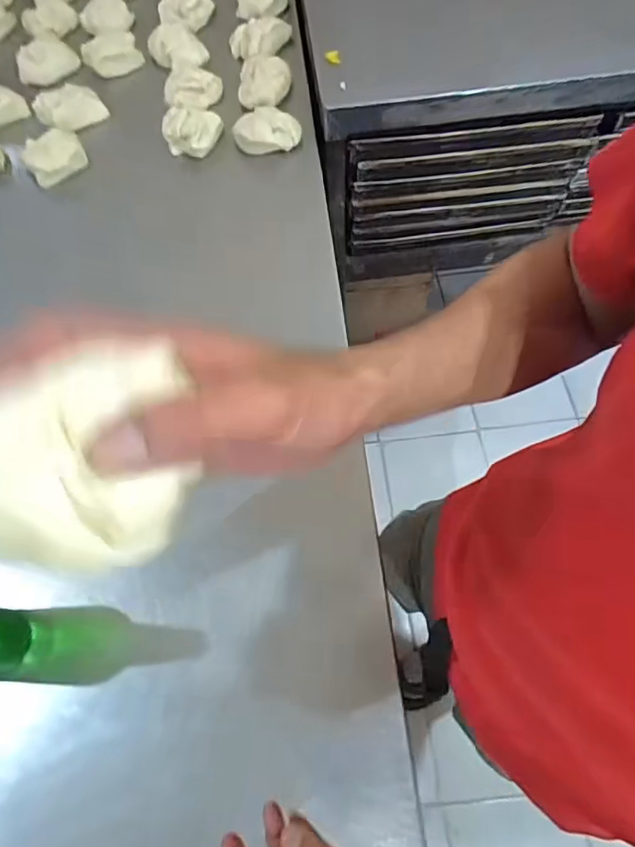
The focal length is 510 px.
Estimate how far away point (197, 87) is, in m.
0.886
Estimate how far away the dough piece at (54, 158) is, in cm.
84.5
